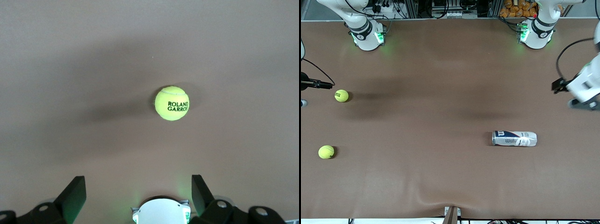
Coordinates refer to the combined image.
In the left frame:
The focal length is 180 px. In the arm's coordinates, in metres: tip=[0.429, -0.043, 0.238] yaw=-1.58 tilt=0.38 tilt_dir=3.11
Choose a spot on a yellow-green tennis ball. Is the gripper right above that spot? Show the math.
Yellow-green tennis ball: at (172, 103)
Going straight down, the gripper lands at: (144, 85)
Gap right in the picture ≈ 0.052 m
Gap up in the picture ≈ -0.014 m
Picture right, in the arm's axes = (cos(yaw), sin(yaw)) = (cos(-1.58), sin(-1.58)) = (-0.009, -1.000)
Picture up, in the arm's axes = (-sin(yaw), cos(yaw)) = (1.000, -0.009)
Move = gap right * picture right + gap up * picture up = 0.052 * (-0.009, -1.000) + (-0.014) * (1.000, -0.009) = (-0.014, -0.052) m
New position = tip + move = (0.429, -0.043) + (-0.014, -0.052) = (0.415, -0.095) m
Distance to move = sqrt((-0.014)^2 + (-0.052)^2) = 0.054 m
Lined up (within 0.02 m)? 0.054 >= 0.02, so no
